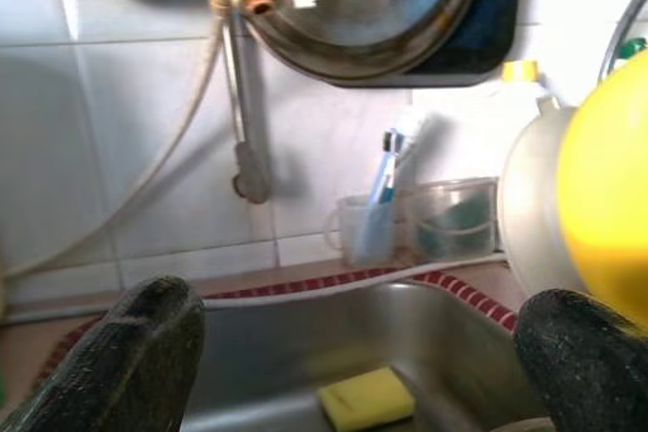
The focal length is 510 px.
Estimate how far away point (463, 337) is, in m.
0.538
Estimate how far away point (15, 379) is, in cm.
42.1
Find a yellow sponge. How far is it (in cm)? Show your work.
Pixel: (370, 399)
Edges: (326, 414), (405, 389)
Size in the image = √((405 - 326)² + (414 - 389)²) = 83 px
True size ≈ 9.6 cm
Distance from the camera = focal length × true size / size in the image = 510 × 9.6 / 83 = 59.0 cm
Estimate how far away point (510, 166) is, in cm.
20.3
